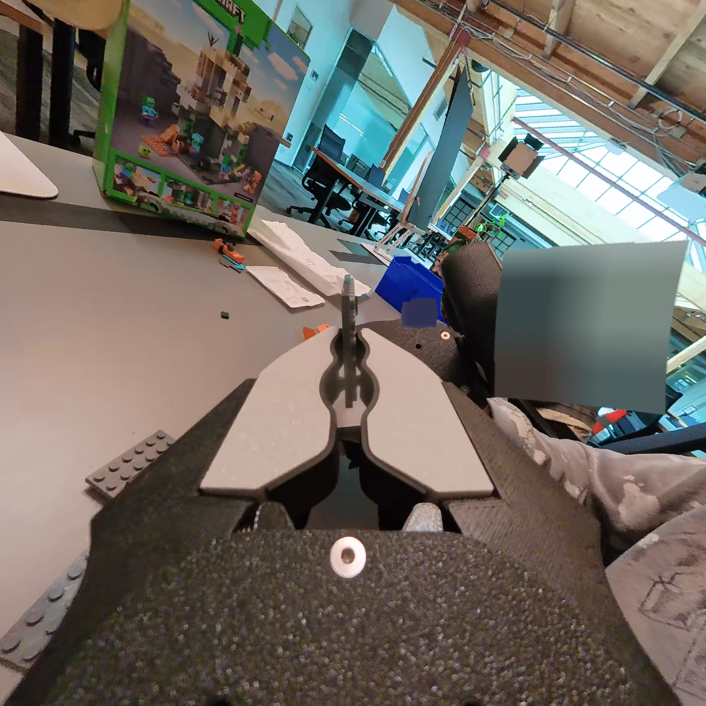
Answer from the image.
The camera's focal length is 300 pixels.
<question>How far away from the viewer does pixel column 54, row 254 sit in cm? Digits only.</question>
<answer>26.3</answer>
<question>For the log: distance between pixel column 54, row 254 and pixel column 81, row 411 in cm? Digits only.</question>
<answer>17.5</answer>
<question>What distance is pixel column 381, row 4 from the camera at in cm? Digits only.</question>
<answer>435.7</answer>
<question>What distance separates pixel column 692, row 188 from pixel column 36, row 161 in cm? Digits only.</question>
<answer>514.4</answer>
<question>From where the camera stands, is pixel column 219, row 179 or pixel column 81, row 411 closer?</question>
<answer>pixel column 81, row 411</answer>
<question>Can you tell how far pixel column 671, row 19 is from the camera in cm? Digits only.</question>
<answer>279.3</answer>
<question>From the camera's point of view, which is nearer: pixel column 36, row 161 or pixel column 692, row 188?</question>
<answer>pixel column 36, row 161</answer>
<question>distance pixel column 219, row 179 and pixel column 671, row 19
Use cm. Digits only.</question>
<answer>491.7</answer>
